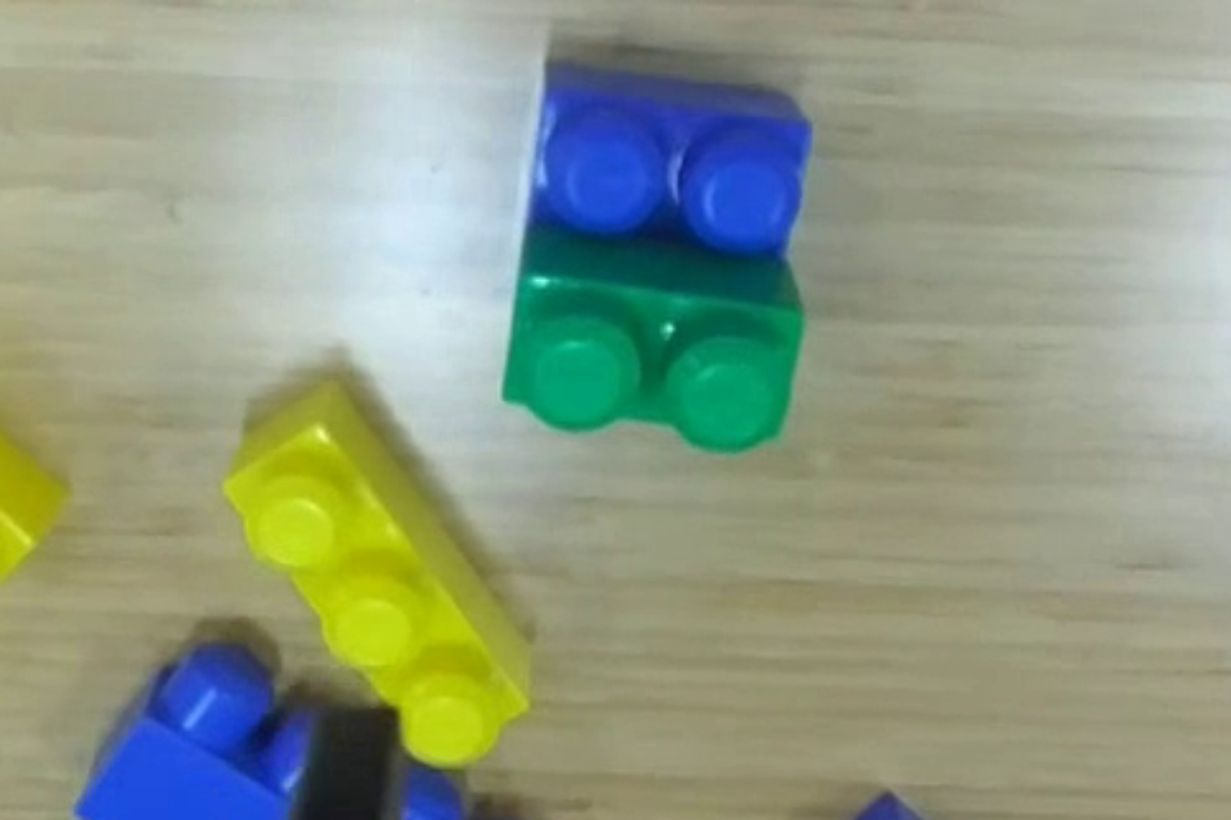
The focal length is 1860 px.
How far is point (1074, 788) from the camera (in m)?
0.546
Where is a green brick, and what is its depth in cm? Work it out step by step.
Location: (658, 323)
Edge pixels: (511, 323), (795, 360)
Apparent size = sqrt((795 - 511)^2 + (360 - 323)^2) = 286 px
Real size: about 6.1 cm
Distance from the camera = focal length * real size / apparent size = 1860 * 6.1 / 286 = 39.7 cm
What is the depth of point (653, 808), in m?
0.543
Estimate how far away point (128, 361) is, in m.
0.487
